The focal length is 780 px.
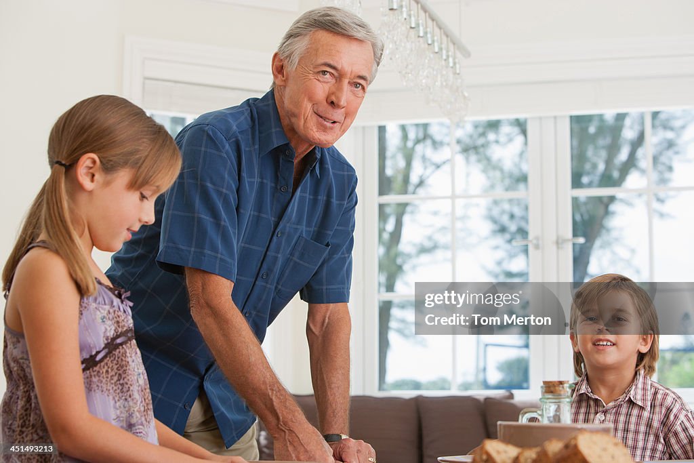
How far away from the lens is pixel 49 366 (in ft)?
2.96

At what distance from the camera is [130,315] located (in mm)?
1103

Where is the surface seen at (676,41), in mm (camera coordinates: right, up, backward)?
(1607, 927, -3793)

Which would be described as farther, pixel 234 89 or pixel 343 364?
pixel 234 89

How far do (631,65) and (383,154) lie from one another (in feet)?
4.36

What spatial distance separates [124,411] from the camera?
102 cm

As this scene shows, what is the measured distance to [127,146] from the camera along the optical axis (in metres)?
1.09

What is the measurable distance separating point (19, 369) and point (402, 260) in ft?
10.6

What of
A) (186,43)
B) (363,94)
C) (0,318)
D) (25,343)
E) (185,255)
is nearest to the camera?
(25,343)

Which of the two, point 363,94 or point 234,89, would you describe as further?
point 234,89

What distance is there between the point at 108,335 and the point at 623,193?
11.0ft

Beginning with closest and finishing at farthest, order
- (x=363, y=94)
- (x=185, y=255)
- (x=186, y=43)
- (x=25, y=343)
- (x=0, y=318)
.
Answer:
(x=25, y=343) → (x=185, y=255) → (x=363, y=94) → (x=0, y=318) → (x=186, y=43)

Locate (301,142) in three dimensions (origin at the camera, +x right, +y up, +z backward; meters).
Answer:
(-0.09, 0.19, -1.61)

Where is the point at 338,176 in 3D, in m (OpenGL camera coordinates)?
(-0.02, 0.12, -1.71)

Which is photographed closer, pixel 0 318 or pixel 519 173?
pixel 0 318

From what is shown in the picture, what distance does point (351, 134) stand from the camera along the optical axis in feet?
13.8

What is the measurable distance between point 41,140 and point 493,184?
7.29ft

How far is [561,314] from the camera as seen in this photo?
4.06 meters

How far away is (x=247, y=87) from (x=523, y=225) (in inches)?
62.6

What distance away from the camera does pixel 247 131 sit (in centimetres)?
153

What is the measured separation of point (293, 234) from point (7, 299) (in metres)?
0.65

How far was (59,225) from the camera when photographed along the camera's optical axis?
1001mm

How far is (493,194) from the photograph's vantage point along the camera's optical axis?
4.03m
